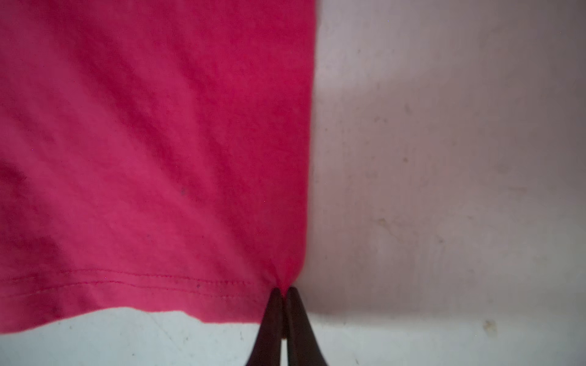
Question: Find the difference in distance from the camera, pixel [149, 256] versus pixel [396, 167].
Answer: 0.021 meters

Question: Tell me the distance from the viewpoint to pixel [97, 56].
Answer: 0.077 meters

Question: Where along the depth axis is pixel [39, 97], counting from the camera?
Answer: 0.083 meters

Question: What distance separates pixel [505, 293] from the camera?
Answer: 0.083 meters

